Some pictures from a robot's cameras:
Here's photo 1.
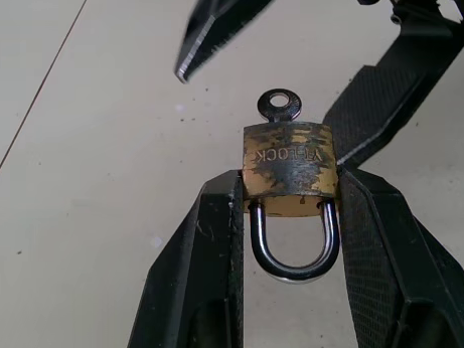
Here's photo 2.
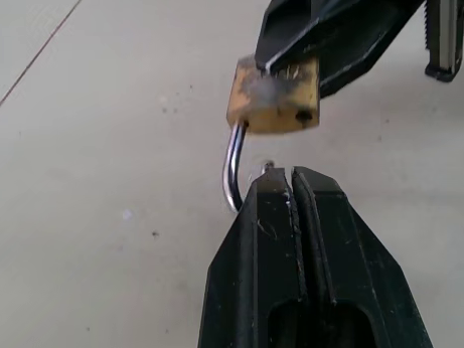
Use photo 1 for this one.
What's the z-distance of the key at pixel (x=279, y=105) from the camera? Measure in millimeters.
108 millimetres

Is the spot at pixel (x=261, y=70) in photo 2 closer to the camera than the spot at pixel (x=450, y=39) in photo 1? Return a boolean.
True

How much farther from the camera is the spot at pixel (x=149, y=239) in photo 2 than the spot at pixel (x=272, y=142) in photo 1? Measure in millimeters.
91 millimetres

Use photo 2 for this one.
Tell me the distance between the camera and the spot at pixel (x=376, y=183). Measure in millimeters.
213 millimetres

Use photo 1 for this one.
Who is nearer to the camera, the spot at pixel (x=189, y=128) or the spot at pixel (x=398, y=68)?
The spot at pixel (x=398, y=68)

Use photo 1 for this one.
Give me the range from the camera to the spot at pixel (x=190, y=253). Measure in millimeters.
69 millimetres

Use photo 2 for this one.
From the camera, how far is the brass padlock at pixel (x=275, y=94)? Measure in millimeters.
99 millimetres

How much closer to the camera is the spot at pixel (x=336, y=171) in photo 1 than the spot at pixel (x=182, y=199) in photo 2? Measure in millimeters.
107 millimetres

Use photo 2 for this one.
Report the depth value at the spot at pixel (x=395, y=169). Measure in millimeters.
220 millimetres

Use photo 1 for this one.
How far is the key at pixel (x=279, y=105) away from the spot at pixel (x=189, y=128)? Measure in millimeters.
127 millimetres

